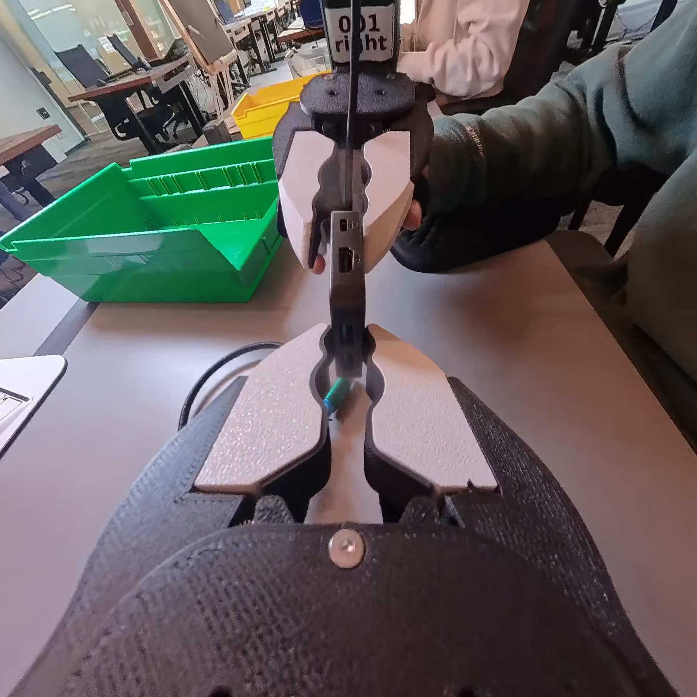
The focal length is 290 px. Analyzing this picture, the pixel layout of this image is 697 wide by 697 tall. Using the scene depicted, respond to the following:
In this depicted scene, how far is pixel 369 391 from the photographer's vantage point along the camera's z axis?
11.0cm

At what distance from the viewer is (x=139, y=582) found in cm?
4.9

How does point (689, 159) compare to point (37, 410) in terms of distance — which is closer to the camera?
point (689, 159)

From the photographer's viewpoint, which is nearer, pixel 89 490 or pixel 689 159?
pixel 689 159

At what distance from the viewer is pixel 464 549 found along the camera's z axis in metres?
0.050

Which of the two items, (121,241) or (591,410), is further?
(121,241)

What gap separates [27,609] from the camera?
19.1cm

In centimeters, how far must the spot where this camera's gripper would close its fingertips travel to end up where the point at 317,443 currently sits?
7.9

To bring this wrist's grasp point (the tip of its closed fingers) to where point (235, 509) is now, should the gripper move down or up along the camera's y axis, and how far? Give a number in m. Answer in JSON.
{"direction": "down", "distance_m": 0.041}

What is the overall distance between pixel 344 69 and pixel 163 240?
20.4cm

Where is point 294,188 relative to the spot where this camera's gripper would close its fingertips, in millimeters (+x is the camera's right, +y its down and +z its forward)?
(-29, -77, 13)

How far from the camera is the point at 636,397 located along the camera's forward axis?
7.81 inches

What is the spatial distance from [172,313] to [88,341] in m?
0.108

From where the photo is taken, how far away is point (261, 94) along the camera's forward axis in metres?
0.785

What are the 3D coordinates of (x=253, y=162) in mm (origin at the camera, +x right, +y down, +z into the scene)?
(-130, -256, 401)

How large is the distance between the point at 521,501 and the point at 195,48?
45.69 inches

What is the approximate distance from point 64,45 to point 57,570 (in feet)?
22.066

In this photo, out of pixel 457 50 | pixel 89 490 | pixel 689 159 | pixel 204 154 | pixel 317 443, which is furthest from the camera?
pixel 457 50

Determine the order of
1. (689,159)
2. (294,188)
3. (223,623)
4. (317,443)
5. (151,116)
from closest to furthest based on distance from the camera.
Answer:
(223,623) → (317,443) → (294,188) → (689,159) → (151,116)

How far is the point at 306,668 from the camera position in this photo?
0.038 meters

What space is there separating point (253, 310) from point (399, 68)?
34.57 inches

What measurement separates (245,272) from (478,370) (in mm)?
249

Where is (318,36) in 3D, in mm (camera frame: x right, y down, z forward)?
(-204, -2097, 1967)

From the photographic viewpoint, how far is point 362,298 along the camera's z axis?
0.104 m

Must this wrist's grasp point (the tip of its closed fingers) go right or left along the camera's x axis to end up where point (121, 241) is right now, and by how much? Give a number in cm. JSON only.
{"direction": "left", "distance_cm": 22.1}

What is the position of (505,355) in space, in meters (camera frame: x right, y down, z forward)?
(0.127, 0.006, 0.237)

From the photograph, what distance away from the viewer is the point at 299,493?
0.236 feet
